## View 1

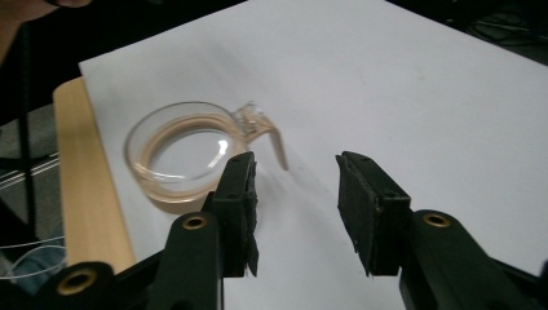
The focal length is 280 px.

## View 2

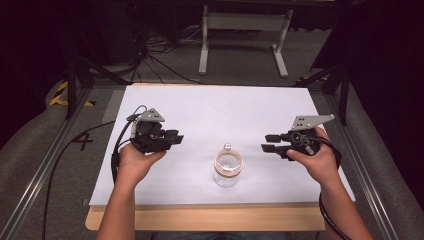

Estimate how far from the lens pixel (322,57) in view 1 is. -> 402 millimeters.
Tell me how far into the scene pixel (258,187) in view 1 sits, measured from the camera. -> 279 millimeters.
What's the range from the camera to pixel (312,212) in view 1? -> 256 millimeters.
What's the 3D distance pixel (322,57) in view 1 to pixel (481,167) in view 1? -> 241 millimeters.
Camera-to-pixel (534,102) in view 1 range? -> 308 millimeters.
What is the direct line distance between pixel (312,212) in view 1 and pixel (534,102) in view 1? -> 280 millimeters.
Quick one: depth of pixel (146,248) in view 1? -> 252 millimeters.
